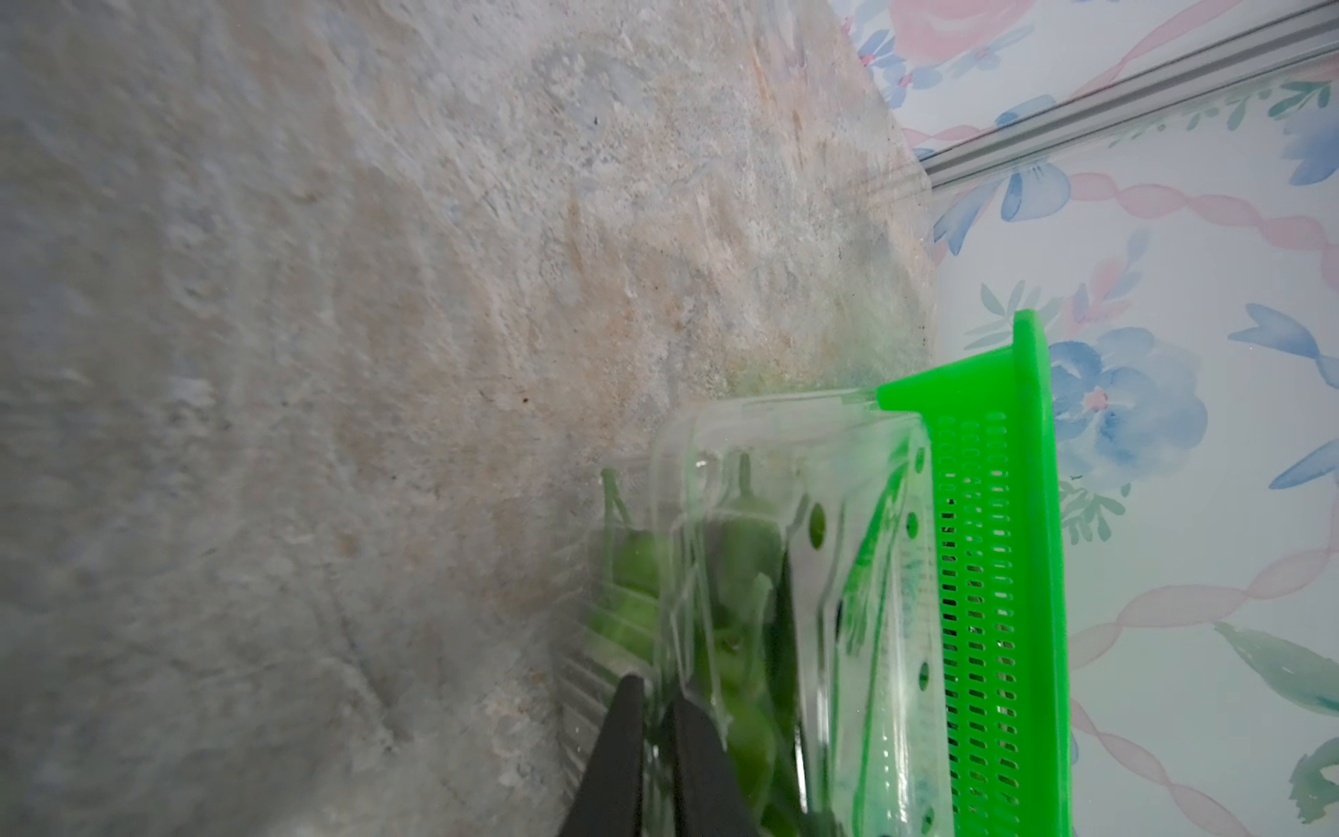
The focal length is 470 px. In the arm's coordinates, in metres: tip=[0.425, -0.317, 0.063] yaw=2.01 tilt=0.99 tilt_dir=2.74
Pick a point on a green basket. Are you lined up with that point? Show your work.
Green basket: pixel (983, 399)
Where the gripper would land if lowered vertically: (530, 643)
Error right in the picture ≈ 0.237 m
Error up in the picture ≈ 0.083 m
Picture right, in the arm's axes = (cos(yaw), sin(yaw)) = (cos(2.01), sin(2.01)) = (-0.425, 0.905)
Picture up, in the arm's axes = (-sin(yaw), cos(yaw)) = (-0.905, -0.425)
Move = error right × picture right + error up × picture up = 0.237 × (-0.425, 0.905) + 0.083 × (-0.905, -0.425) = (-0.176, 0.179) m
New position = tip + move = (0.425, -0.317) + (-0.176, 0.179) = (0.249, -0.138) m
Length of the move = √((-0.176)² + 0.179²) = 0.251 m
Lined up (within 0.02 m)? 0.251 ≥ 0.02, so no
